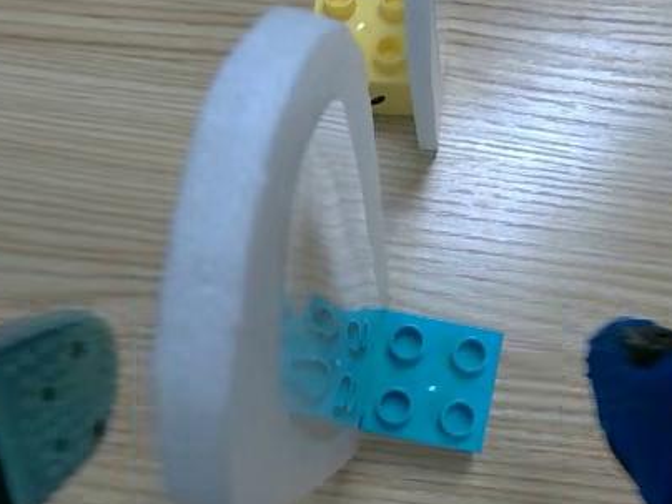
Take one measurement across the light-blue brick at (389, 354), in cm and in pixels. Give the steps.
Actual size ≈ 3.2 cm
Edge pixels: (374, 433), (398, 312)
Size in pixels = √((398 − 374)² + (433 − 312)²) = 123 px
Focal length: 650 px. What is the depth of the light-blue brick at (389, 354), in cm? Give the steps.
Distance = focal length × actual size / size in pixels = 650 × 3.2 / 123 = 16.9 cm
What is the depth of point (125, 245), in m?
0.199
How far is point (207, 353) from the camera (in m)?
0.075
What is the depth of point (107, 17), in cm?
21.2
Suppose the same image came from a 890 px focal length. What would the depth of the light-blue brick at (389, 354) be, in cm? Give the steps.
Distance = focal length × actual size / size in pixels = 890 × 3.2 / 123 = 23.2 cm
